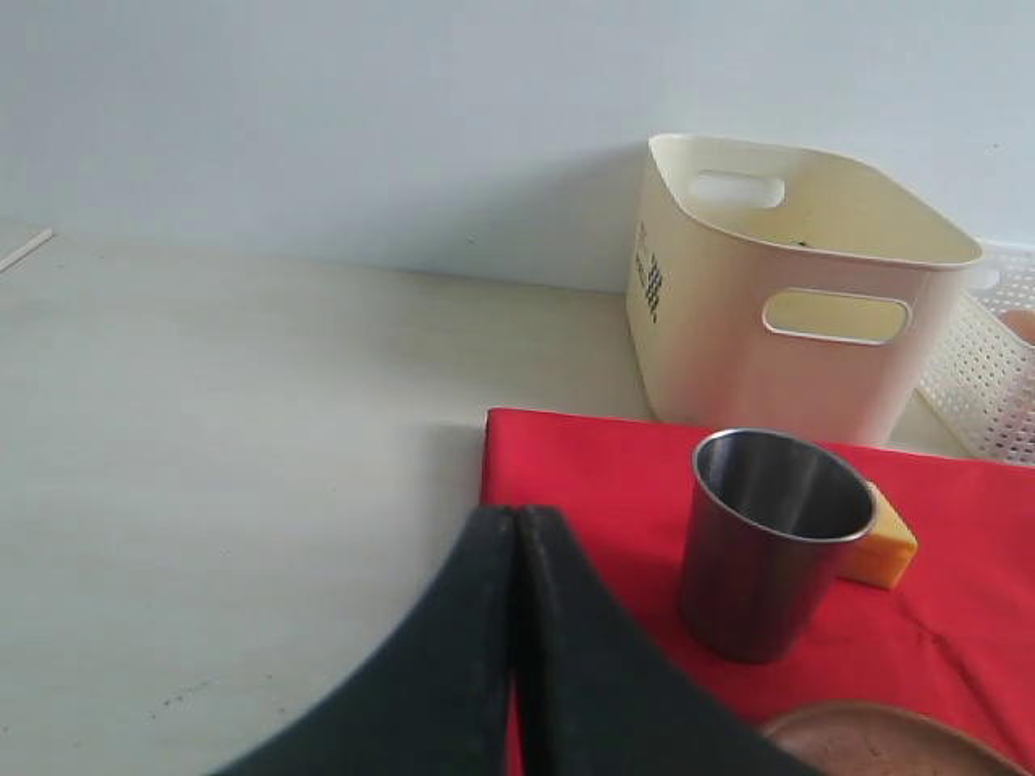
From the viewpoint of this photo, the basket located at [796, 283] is 0.440 metres away.
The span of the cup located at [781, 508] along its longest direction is 0.098 metres.
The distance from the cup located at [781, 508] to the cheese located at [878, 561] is 0.068 metres.
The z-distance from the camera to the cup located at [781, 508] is 0.365 metres.
